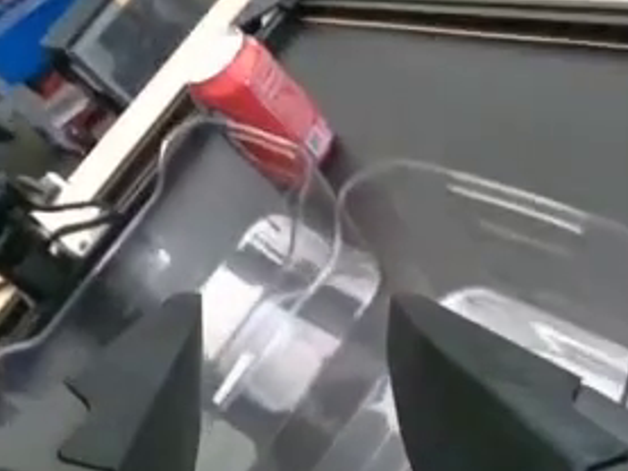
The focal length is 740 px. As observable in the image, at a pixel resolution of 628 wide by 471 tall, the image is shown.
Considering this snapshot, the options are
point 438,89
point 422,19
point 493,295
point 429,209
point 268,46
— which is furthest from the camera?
point 268,46

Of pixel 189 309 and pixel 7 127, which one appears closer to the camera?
pixel 189 309

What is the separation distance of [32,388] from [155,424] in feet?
2.07

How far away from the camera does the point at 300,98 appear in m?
0.56

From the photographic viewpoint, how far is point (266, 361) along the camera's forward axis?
507 mm

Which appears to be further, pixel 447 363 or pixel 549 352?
pixel 549 352

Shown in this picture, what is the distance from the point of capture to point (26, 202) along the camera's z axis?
660 mm

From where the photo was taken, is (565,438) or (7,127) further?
(7,127)

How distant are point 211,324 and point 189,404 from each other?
478 mm

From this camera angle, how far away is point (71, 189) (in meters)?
0.79

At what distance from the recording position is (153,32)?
8.055 ft

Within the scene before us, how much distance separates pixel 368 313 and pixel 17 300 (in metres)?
0.40

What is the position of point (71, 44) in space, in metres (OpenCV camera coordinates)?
(-0.780, -0.614, 2.254)

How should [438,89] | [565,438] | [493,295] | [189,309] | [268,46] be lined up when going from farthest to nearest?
[268,46]
[438,89]
[493,295]
[189,309]
[565,438]

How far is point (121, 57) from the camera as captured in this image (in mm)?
2376

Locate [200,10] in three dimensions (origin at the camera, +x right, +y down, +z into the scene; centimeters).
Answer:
(-41.4, -81.8, 259.4)

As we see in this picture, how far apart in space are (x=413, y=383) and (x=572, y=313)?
0.33 m

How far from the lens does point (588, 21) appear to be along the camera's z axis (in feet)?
1.65

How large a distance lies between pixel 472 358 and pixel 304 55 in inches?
26.00

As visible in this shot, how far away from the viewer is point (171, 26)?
2504mm

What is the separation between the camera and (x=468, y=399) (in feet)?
0.27

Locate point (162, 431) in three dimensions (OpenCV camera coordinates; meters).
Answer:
(-0.015, 0.020, 0.073)

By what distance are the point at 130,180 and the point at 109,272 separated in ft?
0.34
